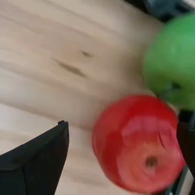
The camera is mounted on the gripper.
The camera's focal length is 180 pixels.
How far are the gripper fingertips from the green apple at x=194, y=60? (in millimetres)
75 mm.
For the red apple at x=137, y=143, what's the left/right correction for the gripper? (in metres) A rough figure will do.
Right 0.01 m.
